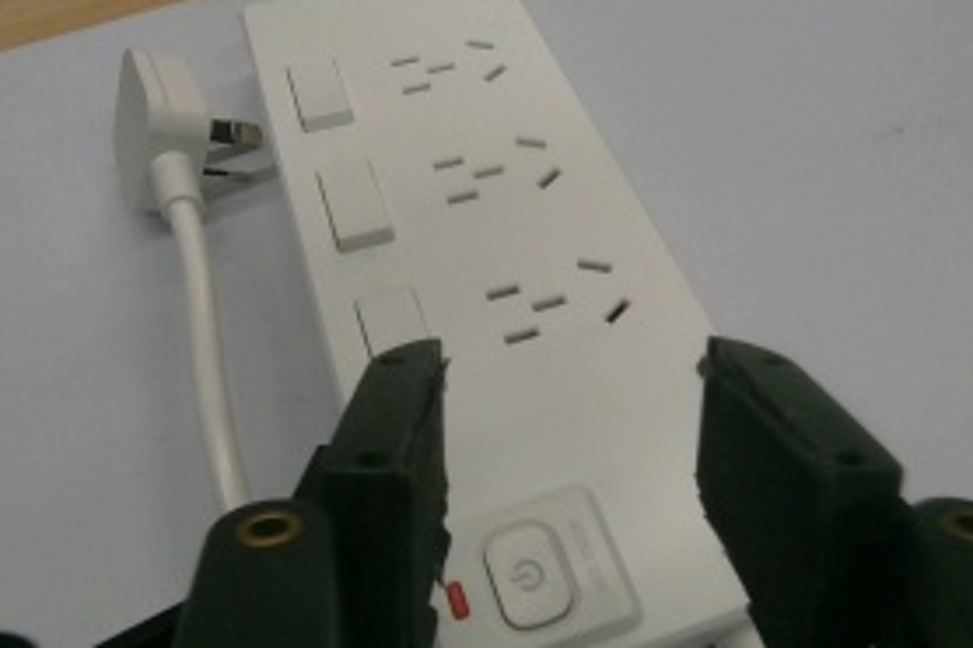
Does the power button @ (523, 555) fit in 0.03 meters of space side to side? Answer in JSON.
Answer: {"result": true}
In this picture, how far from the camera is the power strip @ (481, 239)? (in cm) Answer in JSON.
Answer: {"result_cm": 18.7}
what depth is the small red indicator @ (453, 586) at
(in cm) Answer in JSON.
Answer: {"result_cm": 14.0}
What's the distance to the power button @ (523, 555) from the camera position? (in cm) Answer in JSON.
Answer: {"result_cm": 14.3}
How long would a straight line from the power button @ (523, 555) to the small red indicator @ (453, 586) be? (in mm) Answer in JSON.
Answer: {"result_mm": 14}
